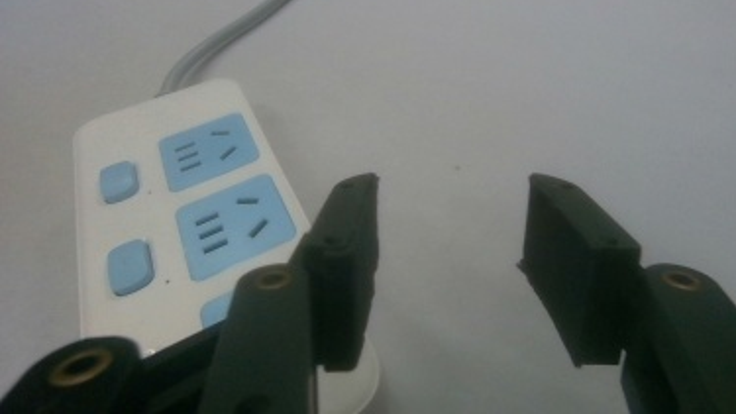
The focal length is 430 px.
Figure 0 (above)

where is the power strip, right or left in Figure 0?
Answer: Left.
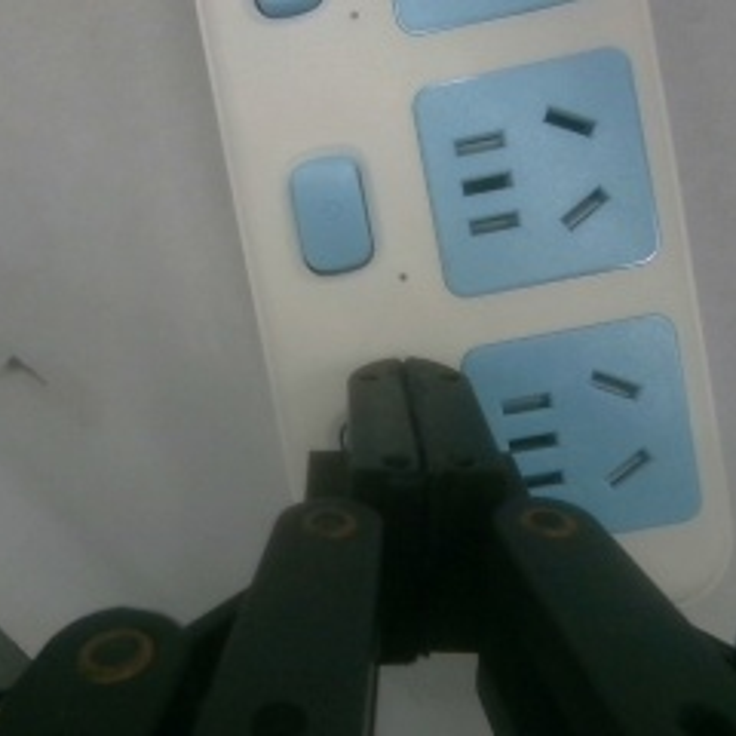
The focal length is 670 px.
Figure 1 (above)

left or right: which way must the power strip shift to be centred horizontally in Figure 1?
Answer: Left.
